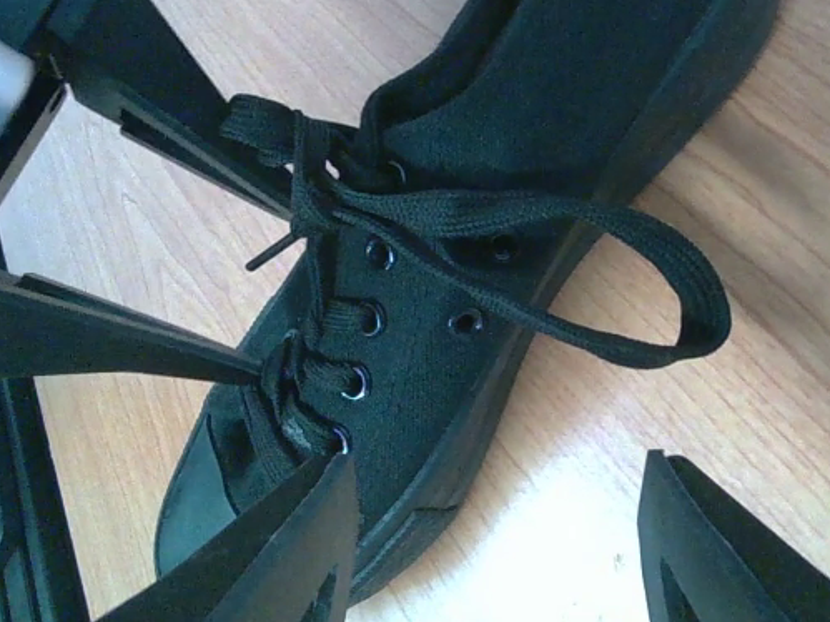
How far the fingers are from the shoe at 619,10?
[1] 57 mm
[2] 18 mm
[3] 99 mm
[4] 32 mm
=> 3
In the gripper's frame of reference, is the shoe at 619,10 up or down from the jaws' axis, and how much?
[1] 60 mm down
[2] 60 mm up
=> 2
